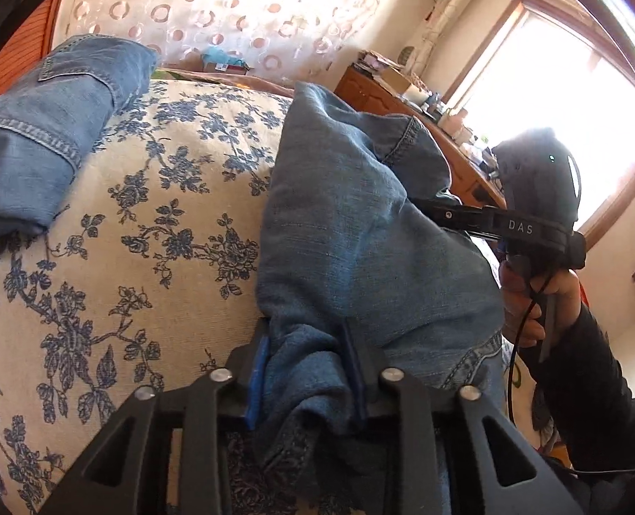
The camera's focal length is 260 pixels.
Input: Compare pixel <290, 353> with pixel <293, 86>: which one is closer to the camera?
Output: Pixel <290, 353>.
Input: Locate the floral bedspread and estimate the distance from the camera (cm).
Output: <143, 232>, 13.1 cm
Input: Can the camera see the jeans right now? Reply YES or NO.
Output: YES.
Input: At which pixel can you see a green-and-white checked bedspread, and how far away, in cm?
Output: I don't see a green-and-white checked bedspread.
